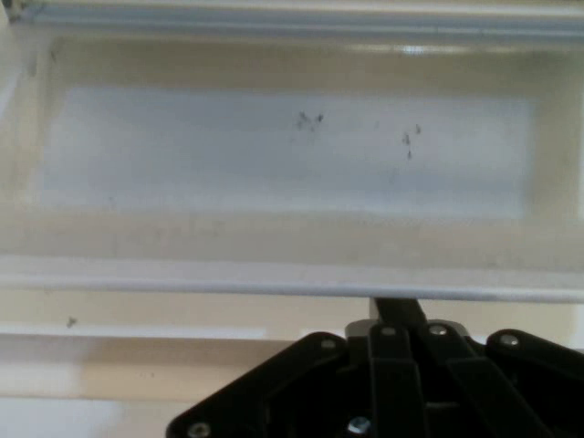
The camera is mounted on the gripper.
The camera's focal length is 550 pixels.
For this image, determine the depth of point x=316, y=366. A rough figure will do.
about 12cm
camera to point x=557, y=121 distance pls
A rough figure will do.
about 36cm
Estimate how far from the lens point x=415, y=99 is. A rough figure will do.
about 36cm
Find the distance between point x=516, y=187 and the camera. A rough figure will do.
about 35cm
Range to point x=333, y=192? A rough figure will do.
about 35cm
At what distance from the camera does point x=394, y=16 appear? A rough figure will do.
about 34cm
